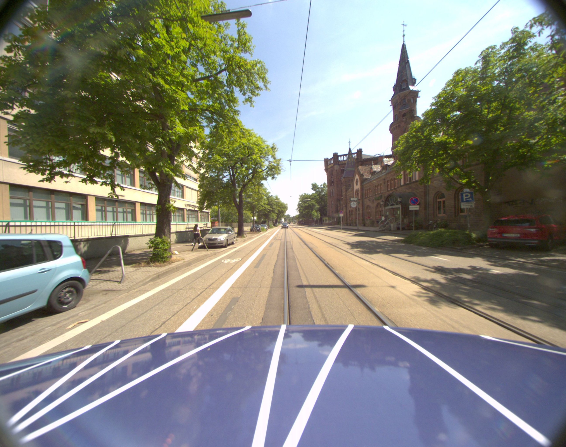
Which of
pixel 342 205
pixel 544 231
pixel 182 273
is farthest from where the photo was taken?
pixel 342 205

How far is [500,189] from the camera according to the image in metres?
14.5

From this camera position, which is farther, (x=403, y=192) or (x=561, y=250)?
(x=403, y=192)

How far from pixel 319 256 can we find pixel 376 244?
631cm

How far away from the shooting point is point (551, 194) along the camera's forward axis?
43.7ft

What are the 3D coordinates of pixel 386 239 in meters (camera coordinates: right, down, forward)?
(8.60, 1.20, 16.69)

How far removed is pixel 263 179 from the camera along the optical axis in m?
23.1

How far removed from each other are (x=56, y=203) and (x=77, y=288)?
18441mm

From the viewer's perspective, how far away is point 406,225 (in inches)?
869

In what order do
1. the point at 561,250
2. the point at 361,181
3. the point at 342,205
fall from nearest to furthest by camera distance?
the point at 561,250
the point at 361,181
the point at 342,205

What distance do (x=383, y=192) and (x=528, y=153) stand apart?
65.8ft

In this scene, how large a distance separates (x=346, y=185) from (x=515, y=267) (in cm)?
4331

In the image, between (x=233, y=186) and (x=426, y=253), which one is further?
(x=233, y=186)

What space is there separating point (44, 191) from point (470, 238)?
95.0 feet

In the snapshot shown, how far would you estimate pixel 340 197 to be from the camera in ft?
210

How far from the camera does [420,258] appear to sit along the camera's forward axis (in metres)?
8.49

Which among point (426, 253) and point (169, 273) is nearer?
point (169, 273)

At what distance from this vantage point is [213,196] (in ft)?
70.7

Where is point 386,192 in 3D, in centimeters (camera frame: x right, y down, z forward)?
(1507, -487, 2938)

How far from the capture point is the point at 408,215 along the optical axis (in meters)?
23.8

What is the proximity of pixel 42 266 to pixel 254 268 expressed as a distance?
5141 mm

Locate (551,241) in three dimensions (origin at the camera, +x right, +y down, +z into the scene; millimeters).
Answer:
(11794, 707, 8760)

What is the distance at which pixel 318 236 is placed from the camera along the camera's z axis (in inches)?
902
